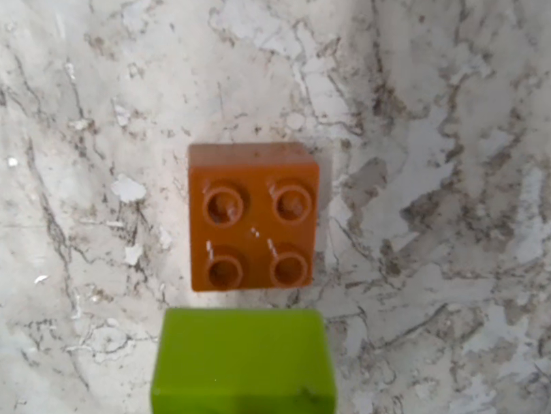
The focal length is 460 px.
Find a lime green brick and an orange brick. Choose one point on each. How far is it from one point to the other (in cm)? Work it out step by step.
Lime green brick: pixel (242, 396), depth ≈ 7.2 cm
Orange brick: pixel (255, 181), depth ≈ 10.8 cm
Difference in the image plane ≈ 3.2 cm
Depth difference = 10.8 − 7.2 = 3.6 cm
Distance = √(difference in the image plane² + depth difference²) = √(3.2² + 3.6²) = 4.8 cm
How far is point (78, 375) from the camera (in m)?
0.145
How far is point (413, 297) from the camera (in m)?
0.148
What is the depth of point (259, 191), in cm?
10.9
